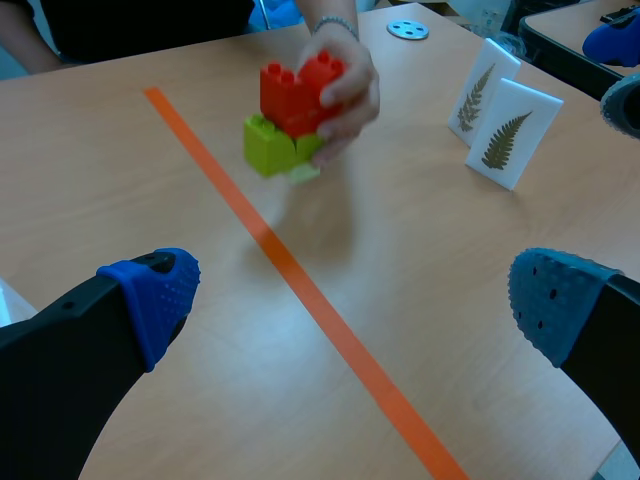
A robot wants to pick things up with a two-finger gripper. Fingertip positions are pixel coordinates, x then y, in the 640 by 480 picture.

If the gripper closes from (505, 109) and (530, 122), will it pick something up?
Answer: No

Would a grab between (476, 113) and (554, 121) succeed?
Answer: No

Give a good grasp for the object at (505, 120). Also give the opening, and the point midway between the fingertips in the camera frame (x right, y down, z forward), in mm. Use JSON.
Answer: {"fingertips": [[478, 100], [555, 136]], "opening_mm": 81, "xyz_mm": [192, -130, 390]}

